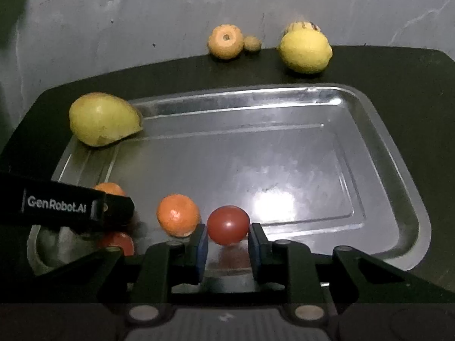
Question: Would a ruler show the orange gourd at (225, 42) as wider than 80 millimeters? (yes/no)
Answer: No

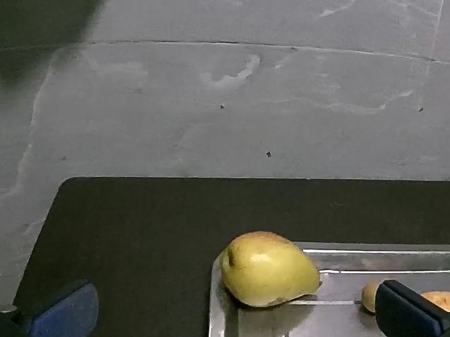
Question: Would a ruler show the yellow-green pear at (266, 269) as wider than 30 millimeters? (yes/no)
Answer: Yes

